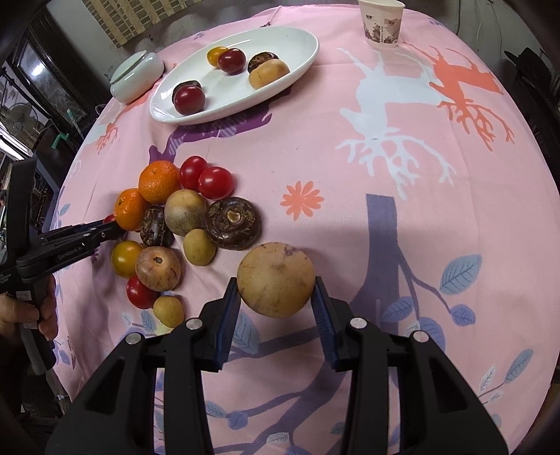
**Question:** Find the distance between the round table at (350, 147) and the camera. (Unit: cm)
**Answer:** Approx. 17.2 centimetres.

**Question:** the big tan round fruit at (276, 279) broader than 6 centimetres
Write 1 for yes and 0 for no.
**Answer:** 0

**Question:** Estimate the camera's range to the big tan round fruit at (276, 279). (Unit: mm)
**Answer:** Approx. 101 millimetres.

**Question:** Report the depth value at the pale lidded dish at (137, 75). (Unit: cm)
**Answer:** Approx. 28.9 centimetres.

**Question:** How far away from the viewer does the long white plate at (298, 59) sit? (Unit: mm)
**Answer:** Approx. 221 millimetres.

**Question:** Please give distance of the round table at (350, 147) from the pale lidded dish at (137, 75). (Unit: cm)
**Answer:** Approx. 45.1 centimetres.

